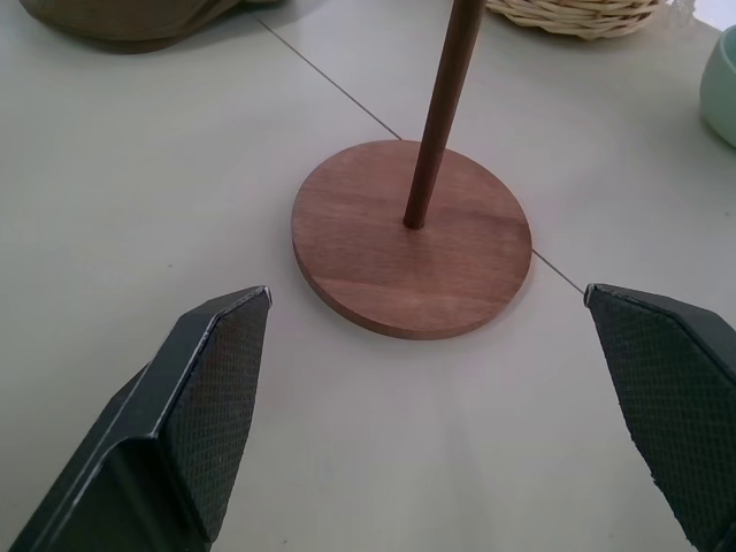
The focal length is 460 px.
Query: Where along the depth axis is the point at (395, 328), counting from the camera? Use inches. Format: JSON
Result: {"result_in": 9.2}
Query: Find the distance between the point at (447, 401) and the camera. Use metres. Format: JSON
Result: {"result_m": 0.225}
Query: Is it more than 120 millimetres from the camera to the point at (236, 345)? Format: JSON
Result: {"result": false}
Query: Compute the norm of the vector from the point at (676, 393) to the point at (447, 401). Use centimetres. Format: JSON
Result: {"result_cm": 16.0}
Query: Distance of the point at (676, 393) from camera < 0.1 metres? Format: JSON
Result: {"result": true}
